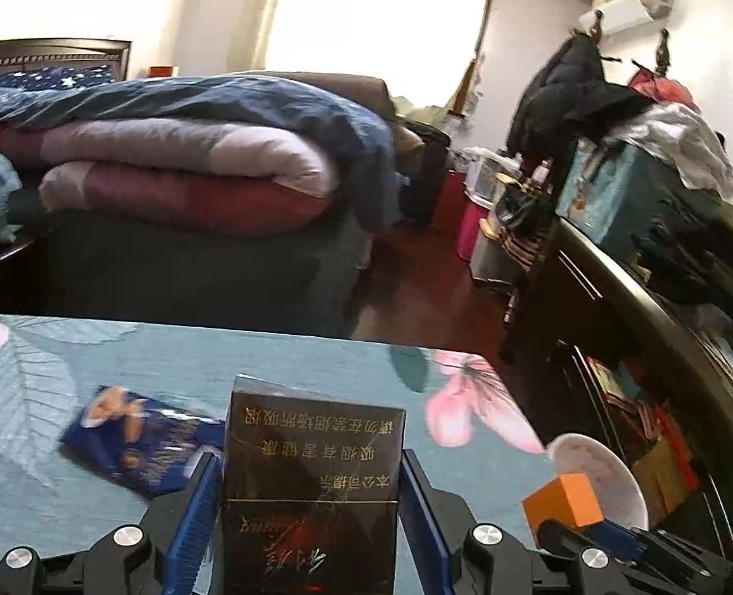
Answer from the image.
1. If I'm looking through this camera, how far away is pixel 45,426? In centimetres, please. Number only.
19.4
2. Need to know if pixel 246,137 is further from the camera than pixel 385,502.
Yes
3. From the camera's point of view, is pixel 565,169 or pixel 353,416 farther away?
pixel 565,169
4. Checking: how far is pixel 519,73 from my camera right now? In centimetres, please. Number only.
252.7
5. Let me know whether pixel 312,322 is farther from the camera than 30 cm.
Yes
